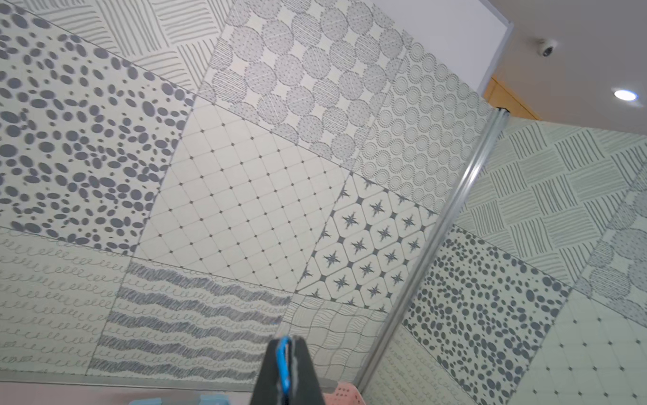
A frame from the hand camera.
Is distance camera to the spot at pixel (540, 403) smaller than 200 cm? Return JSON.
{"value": true}

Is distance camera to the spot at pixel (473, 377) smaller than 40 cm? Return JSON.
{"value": false}

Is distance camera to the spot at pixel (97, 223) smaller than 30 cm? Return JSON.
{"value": false}

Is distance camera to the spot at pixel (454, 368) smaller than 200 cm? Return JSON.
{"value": true}

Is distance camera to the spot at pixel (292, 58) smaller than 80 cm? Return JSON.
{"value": true}

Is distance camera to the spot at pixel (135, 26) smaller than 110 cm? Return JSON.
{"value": true}

